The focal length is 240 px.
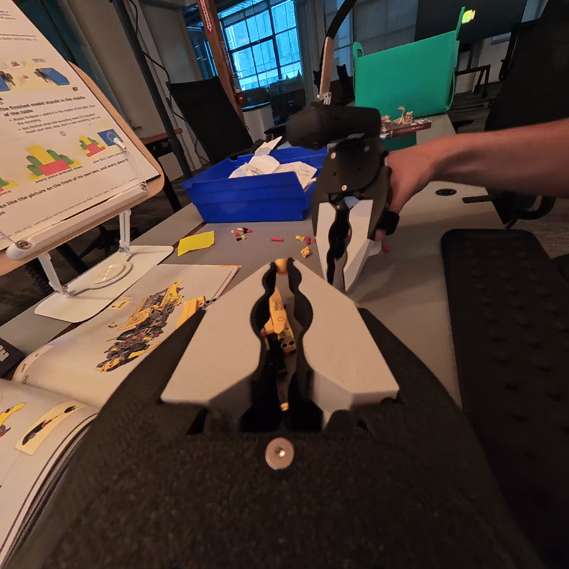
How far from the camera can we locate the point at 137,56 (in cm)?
58.8

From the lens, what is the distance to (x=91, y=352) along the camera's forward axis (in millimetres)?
292

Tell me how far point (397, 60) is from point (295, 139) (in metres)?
1.205

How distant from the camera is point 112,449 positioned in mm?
54

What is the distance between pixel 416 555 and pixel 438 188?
58.9 centimetres

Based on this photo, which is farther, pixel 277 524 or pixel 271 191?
pixel 271 191

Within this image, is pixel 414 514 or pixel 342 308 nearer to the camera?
pixel 414 514

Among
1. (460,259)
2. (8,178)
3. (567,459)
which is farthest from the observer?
(8,178)

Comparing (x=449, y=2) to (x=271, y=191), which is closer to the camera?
(x=271, y=191)

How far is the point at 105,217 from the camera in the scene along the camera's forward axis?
38.6 cm

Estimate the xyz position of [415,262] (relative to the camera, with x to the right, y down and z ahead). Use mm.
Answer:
(180, -31, 329)

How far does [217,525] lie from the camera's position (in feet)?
0.133

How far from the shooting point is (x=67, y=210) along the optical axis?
0.346 m

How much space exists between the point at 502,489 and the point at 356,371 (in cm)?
15.1

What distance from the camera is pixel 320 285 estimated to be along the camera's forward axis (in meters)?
0.110

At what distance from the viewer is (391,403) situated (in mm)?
63

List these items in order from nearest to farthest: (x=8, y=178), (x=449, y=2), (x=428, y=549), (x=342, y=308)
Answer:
(x=428, y=549), (x=342, y=308), (x=8, y=178), (x=449, y=2)

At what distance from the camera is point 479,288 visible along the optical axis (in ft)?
0.814

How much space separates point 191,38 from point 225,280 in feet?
21.990

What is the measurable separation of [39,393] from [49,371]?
0.040 meters

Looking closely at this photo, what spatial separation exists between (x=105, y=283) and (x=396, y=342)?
0.527m

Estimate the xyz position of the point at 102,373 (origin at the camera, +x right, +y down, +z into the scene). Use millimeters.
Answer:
(-195, 96, 261)

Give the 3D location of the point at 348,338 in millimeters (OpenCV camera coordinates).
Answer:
(22, 18, 82)
